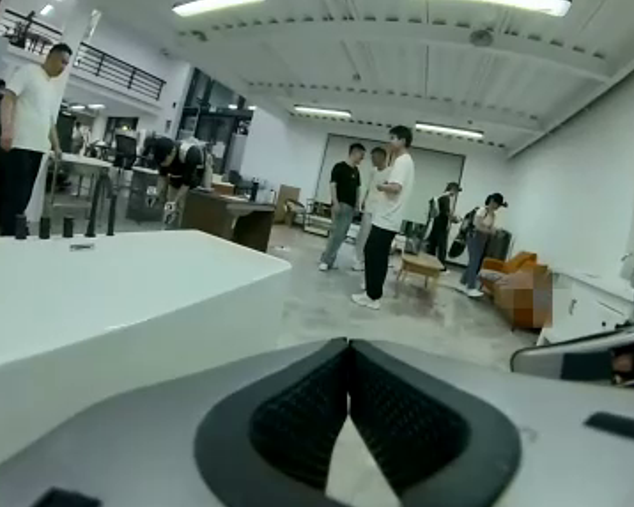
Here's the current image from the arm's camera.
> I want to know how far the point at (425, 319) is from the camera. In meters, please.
Around 2.52 m
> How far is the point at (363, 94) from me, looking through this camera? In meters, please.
Around 4.15 m
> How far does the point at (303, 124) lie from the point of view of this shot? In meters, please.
Around 5.05 m
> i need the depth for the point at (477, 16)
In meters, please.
Around 1.61 m
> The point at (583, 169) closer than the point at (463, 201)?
Yes
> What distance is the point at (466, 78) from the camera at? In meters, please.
Around 2.79 m
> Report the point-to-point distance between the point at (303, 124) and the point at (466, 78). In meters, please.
Around 3.25 m
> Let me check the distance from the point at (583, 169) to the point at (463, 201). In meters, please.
Around 2.60 m
